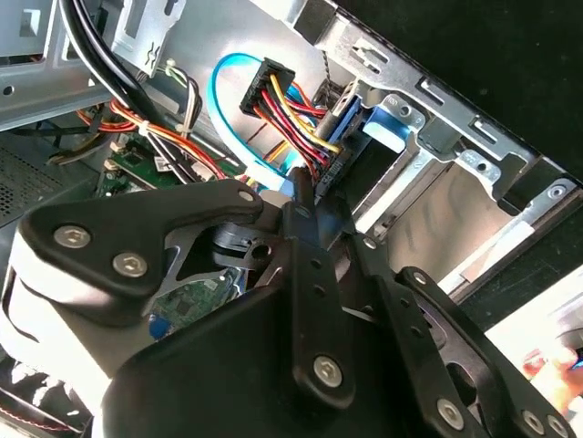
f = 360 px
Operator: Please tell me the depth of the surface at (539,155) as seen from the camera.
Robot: 11.7 centimeters
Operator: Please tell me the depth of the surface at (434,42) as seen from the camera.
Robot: 10.5 centimeters
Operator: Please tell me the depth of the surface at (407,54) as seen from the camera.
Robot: 10.8 centimeters
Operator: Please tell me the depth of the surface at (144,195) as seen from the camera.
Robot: 9.2 centimeters
